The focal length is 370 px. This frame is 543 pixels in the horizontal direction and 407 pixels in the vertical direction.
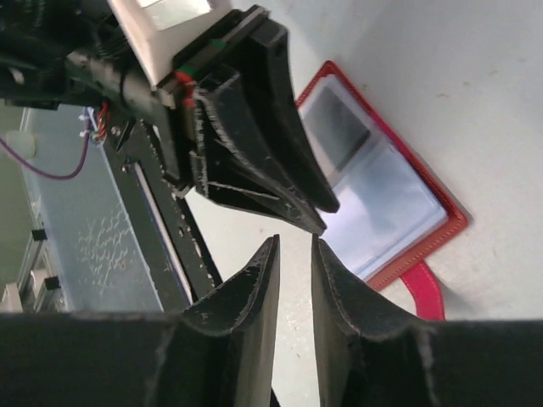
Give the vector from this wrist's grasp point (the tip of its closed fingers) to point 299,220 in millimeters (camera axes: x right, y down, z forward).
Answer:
(8, -6, 83)

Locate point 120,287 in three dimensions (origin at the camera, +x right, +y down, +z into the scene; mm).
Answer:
(-232, 130, 584)

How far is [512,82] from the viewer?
0.194 meters

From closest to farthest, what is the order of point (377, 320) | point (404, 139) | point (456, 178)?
point (377, 320) < point (456, 178) < point (404, 139)

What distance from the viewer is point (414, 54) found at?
0.232 meters

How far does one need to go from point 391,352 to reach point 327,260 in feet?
0.247

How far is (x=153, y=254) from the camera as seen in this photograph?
1.628 ft

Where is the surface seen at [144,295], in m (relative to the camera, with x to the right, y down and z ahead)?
(-0.177, 0.130, 0.528)

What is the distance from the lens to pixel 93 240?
2.141 ft

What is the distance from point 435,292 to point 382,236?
4.9 cm

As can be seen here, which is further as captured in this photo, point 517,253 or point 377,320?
point 517,253

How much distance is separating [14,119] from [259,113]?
946mm

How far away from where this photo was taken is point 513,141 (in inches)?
7.70

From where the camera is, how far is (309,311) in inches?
12.40

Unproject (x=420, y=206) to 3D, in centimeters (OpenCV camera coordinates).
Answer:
(9.6, 0.2, 22.8)

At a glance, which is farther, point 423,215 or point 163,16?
point 423,215

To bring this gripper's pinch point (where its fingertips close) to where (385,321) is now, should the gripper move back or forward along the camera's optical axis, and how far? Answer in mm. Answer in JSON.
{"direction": "back", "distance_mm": 82}

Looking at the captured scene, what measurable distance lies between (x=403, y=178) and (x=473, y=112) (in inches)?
2.25

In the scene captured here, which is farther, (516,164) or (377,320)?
(516,164)

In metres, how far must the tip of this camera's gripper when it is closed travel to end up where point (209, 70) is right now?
0.088

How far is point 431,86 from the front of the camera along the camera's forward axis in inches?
8.90

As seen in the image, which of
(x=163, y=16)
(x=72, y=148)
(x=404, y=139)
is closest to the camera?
(x=163, y=16)

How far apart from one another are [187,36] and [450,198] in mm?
175

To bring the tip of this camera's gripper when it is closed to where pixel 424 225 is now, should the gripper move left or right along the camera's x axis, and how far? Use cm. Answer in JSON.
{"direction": "right", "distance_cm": 8.8}

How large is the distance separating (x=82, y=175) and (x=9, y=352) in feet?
2.337

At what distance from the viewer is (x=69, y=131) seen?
0.708 metres

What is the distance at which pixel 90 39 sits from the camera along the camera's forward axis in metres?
0.193
